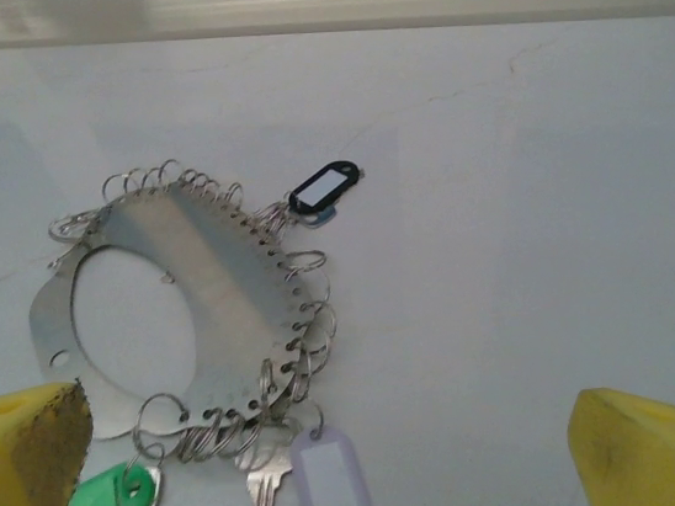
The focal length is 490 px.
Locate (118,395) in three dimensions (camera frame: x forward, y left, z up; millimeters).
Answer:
(198, 91, -59)

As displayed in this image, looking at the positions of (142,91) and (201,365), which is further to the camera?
(142,91)

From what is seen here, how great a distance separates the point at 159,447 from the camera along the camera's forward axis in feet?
0.596

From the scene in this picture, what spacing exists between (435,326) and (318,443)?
0.067m

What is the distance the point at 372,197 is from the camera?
263 mm

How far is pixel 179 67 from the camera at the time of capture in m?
0.416

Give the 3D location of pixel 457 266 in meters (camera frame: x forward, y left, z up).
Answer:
(0.223, -0.055, -0.006)

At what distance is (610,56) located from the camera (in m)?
0.332

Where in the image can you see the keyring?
(232, 287)

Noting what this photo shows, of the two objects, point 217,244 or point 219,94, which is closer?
point 217,244

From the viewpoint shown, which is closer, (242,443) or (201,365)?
(242,443)

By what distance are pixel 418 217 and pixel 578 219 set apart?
0.075m

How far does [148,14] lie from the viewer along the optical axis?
1.597ft

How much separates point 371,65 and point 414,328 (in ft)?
0.788

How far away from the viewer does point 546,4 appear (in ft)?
1.315

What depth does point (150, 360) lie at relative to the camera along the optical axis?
0.684 ft

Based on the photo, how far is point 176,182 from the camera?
0.290 metres

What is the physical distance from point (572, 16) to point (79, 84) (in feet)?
1.414
